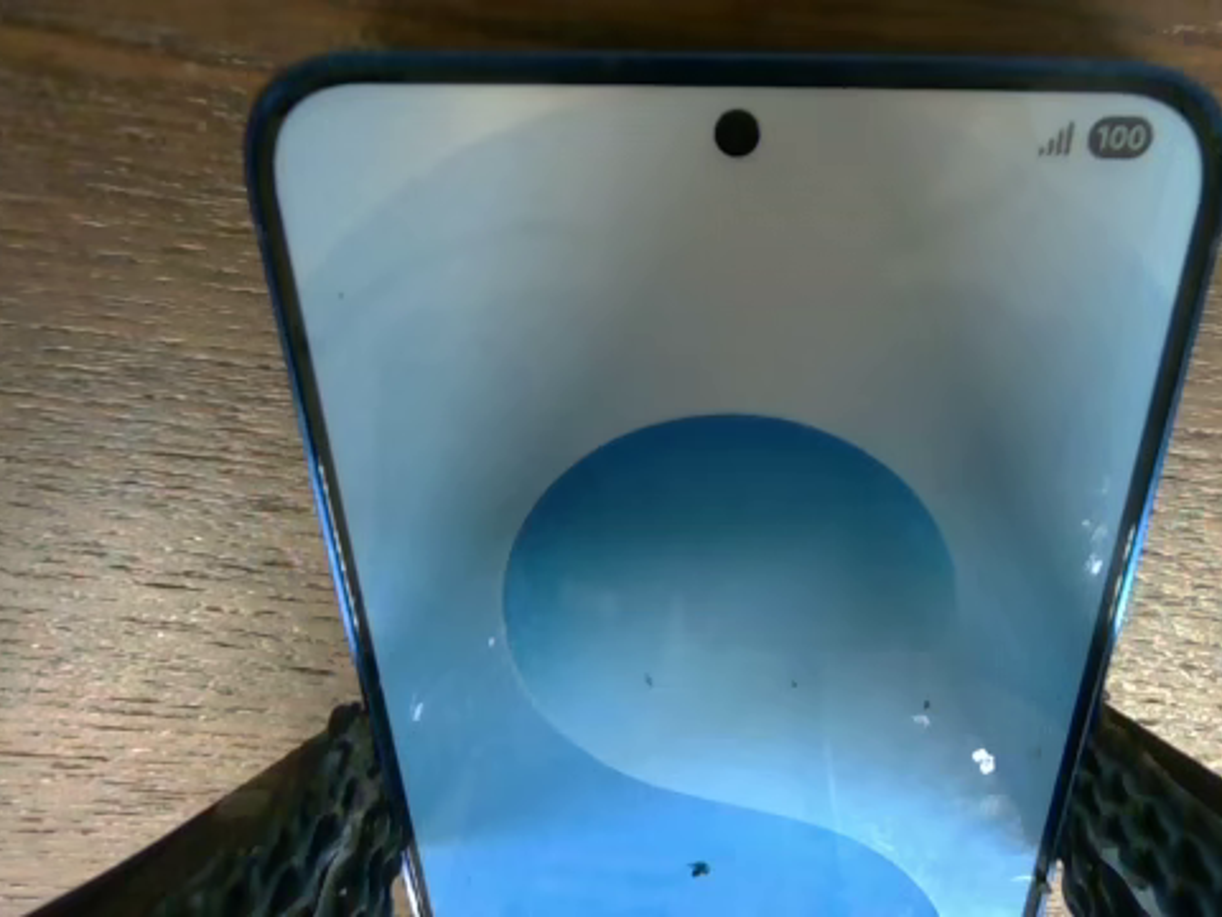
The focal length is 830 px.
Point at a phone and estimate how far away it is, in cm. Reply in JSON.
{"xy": [739, 317], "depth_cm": 6.5}
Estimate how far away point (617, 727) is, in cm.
8.1
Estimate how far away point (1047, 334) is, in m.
0.066
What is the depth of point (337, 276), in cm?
6.3
